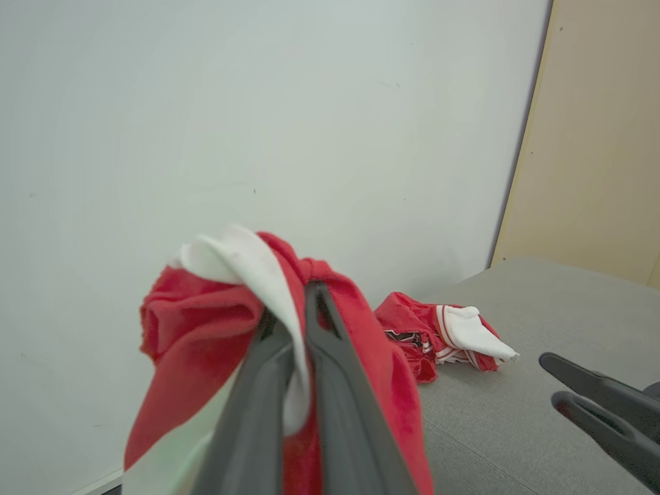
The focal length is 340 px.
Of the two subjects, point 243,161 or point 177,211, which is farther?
point 243,161

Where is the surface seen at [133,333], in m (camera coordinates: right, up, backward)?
(-0.349, -0.152, -0.549)

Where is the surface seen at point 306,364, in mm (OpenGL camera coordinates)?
(-6, -28, -79)

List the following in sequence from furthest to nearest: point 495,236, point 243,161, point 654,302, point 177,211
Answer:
1. point 495,236
2. point 654,302
3. point 243,161
4. point 177,211

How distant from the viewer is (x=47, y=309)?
445 mm

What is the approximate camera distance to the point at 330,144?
788 millimetres

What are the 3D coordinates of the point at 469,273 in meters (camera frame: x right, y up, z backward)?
(0.652, -0.124, -1.656)

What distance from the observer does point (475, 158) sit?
4.465ft

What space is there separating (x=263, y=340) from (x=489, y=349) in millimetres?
524

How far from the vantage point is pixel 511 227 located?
1635 mm

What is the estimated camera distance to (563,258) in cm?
150.9

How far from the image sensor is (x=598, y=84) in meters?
1.328

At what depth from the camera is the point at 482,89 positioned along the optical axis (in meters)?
1.257

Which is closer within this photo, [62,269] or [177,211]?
[62,269]

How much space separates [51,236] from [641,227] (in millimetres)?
1797

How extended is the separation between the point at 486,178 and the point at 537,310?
86.1 cm

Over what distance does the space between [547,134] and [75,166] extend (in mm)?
1658

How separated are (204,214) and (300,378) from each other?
57.6cm

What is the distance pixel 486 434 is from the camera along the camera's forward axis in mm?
465

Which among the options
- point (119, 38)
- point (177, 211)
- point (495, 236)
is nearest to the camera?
point (119, 38)

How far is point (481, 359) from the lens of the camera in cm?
54.5

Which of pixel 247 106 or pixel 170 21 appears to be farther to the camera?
pixel 247 106

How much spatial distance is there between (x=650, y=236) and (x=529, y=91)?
2.524ft
